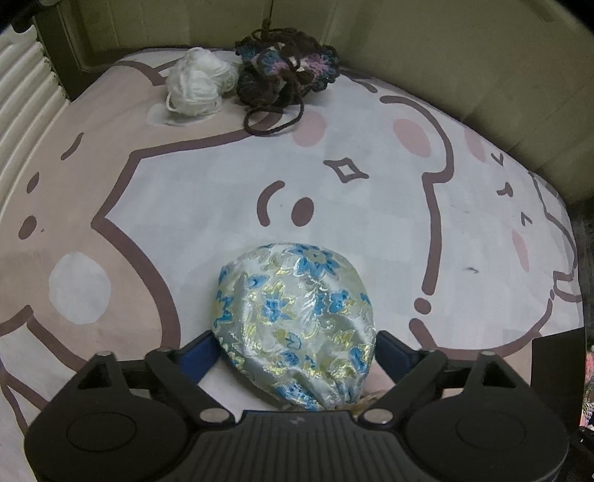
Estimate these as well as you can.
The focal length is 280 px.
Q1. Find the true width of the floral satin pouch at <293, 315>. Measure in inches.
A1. 3.0 in

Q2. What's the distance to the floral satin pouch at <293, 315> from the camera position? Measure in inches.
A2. 4.9 in

